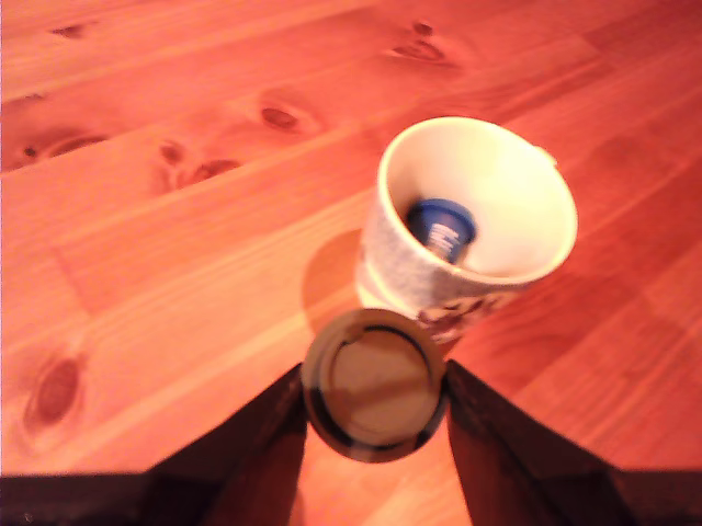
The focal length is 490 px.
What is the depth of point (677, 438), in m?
0.26
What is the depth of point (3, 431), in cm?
19.8
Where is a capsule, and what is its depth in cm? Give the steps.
Location: (373, 381)
Edge pixels: (371, 309), (376, 462)
Size in the image = √((376 - 371)² + (462 - 309)²) = 153 px
Actual size ≈ 3.5 cm
Distance from the camera = focal length × actual size / size in the image = 490 × 3.5 / 153 = 11.2 cm
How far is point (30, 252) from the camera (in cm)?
23.4
